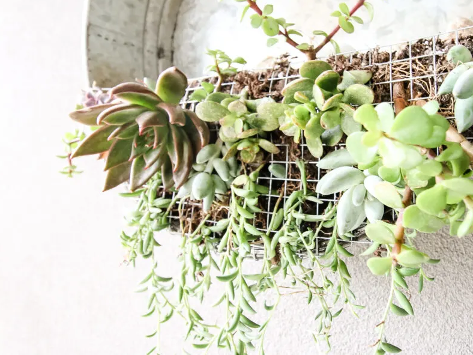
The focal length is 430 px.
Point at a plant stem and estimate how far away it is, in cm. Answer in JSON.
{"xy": [338, 26], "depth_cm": 37.3}
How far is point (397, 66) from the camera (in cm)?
34.1
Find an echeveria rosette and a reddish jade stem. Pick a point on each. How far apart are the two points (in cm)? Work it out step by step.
Echeveria rosette: pixel (144, 132), depth ~ 38.7 cm
Reddish jade stem: pixel (262, 14), depth ~ 37.5 cm
Difference across the image ~ 14.7 cm
Depth difference = 38.7 - 37.5 = 1.2 cm
Total distance = sqrt(difference across the image**2 + depth difference**2) = sqrt(14.7**2 + 1.2**2) = 14.7 cm
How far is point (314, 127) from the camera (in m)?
0.315
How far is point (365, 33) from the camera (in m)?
0.482
